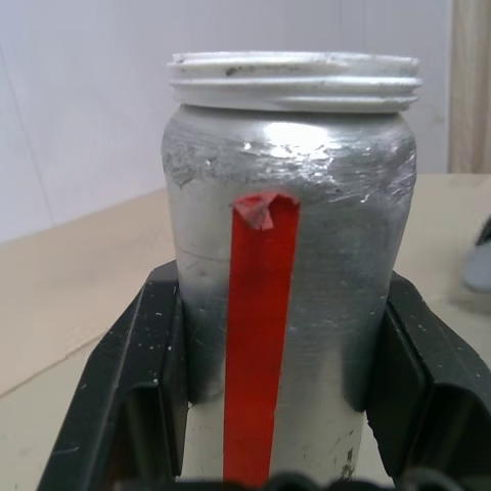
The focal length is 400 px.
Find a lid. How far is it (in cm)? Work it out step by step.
Position in the image: (266, 81)
Endpoints: (170, 80), (419, 83)
Size in the image = √((419 - 170)² + (83 - 80)²) = 249 px
True size ≈ 3.8 cm
Depth = focal length × true size / size in the image = 400 × 3.8 / 249 = 6.1 cm
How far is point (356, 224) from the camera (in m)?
0.060
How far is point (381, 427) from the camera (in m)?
0.072
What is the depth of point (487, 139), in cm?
90.8
